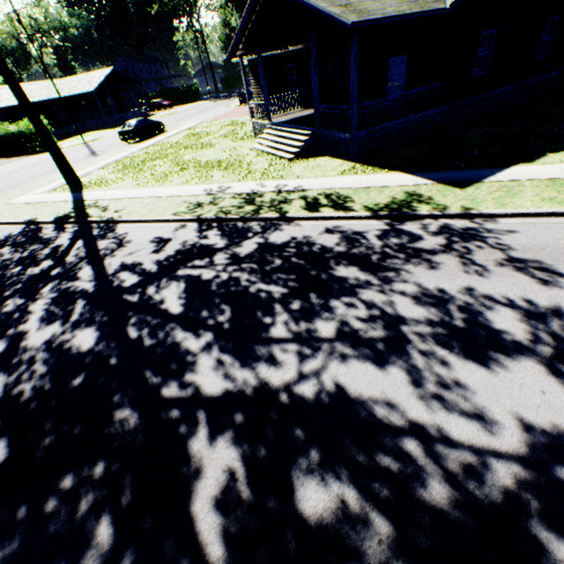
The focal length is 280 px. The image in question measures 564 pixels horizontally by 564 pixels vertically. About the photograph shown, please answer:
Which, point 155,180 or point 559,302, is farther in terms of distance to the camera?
point 155,180

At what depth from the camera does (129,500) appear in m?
3.40

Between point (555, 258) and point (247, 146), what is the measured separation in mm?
16319

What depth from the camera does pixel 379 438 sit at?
354 cm

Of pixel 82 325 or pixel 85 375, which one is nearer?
pixel 85 375

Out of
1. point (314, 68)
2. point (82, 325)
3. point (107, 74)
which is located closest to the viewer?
point (82, 325)

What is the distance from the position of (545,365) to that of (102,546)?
5.97 m

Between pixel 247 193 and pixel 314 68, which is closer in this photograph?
pixel 247 193

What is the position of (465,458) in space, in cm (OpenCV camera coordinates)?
(211, 203, 323)

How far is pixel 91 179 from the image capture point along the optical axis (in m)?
17.0

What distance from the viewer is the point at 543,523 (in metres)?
2.74

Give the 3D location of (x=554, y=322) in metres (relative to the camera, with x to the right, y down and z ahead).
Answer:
(4.32, 0.63, 4.46)

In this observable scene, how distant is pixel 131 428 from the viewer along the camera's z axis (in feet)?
13.5

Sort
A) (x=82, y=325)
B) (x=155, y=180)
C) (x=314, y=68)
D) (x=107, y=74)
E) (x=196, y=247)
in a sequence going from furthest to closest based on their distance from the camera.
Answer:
1. (x=107, y=74)
2. (x=155, y=180)
3. (x=314, y=68)
4. (x=196, y=247)
5. (x=82, y=325)

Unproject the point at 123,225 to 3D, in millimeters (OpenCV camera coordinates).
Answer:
(-5868, -2109, 10461)

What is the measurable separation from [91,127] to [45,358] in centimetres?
5102

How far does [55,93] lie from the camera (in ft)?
128

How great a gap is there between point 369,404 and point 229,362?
7.55ft

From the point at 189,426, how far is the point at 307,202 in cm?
738

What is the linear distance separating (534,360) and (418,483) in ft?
8.30

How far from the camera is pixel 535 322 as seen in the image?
4520mm

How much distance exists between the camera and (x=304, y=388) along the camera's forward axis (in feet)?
13.8

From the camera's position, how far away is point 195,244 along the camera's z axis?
8375 millimetres
